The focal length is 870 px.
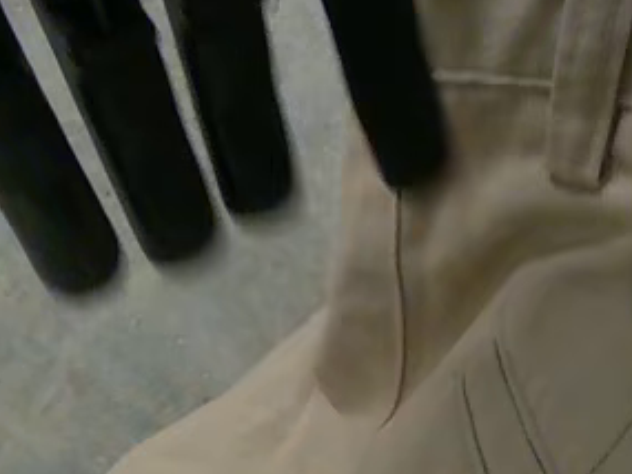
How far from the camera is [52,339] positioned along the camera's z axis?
0.468 m

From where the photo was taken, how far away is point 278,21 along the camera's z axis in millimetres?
491

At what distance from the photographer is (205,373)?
0.484 metres

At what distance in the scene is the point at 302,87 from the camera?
0.494 meters

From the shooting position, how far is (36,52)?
464mm

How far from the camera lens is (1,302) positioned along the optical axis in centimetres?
46.3
